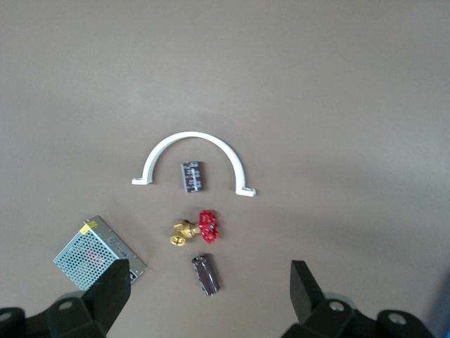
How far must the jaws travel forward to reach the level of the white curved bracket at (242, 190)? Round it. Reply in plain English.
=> For the fingertips to be even with the white curved bracket at (242, 190), the arm must advance 26 centimetres.
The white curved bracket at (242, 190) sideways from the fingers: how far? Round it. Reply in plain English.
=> The lateral shift required before the jaws line up with the white curved bracket at (242, 190) is 3 centimetres to the right.
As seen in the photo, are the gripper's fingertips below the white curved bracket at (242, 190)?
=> Yes.
